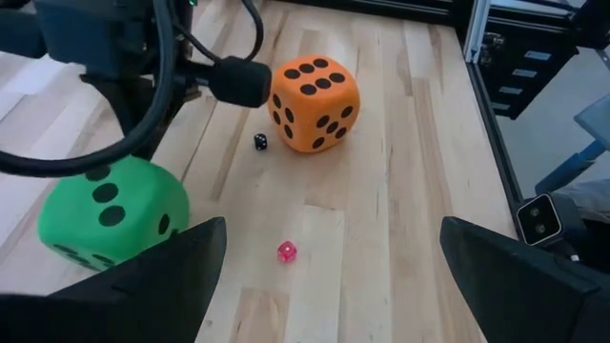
Input: how far forward along the gripper's pointing direction is the orange-red die located at (315, 103) relative to the finger tips
Output: 21.4 cm.
Input: How much higher or lower than the tool line is the orange-red die located at (315, 103), as seen by the wrist camera?
Output: Up by 1.7 cm.
Input: How far does the arm still need to advance before the fingertips are even with the green die located at (115, 210)?
Output: 9.8 cm.
Input: gripper has to go right for the green die located at (115, 210)? Reply YES or NO.
Output: NO.
